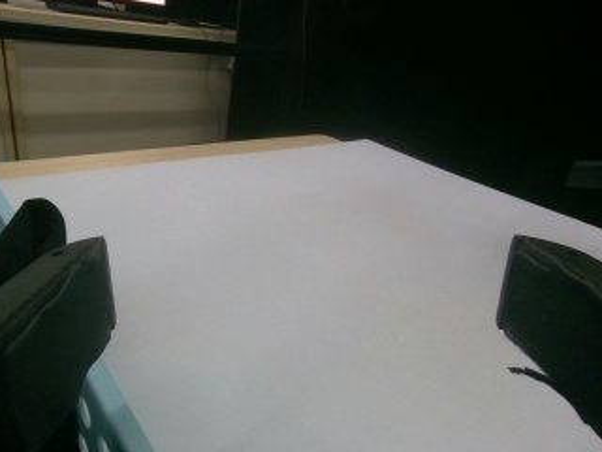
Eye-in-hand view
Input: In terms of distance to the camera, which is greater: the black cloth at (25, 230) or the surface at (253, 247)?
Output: The surface at (253, 247)
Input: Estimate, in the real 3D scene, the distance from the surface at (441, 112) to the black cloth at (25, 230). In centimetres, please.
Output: About 117.5 centimetres
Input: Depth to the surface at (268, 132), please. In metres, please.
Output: About 1.666 metres
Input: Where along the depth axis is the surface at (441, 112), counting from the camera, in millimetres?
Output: About 1151 millimetres
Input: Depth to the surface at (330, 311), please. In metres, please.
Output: About 0.297 metres
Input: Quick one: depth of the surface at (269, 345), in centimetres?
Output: About 25.3 centimetres
